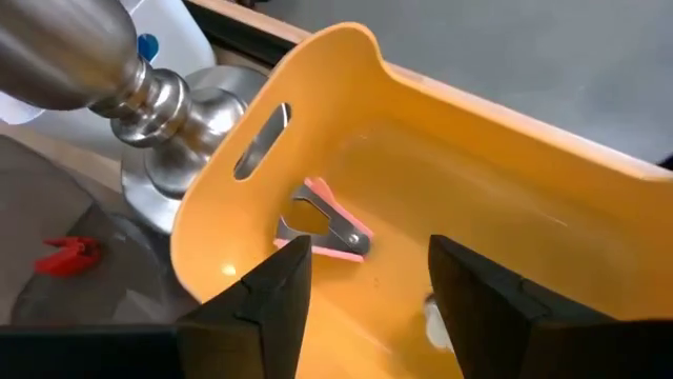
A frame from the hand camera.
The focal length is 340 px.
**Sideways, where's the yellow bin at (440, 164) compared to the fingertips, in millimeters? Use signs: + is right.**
47

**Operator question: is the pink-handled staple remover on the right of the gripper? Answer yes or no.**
No.

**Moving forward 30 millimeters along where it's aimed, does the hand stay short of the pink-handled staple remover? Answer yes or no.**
Yes.

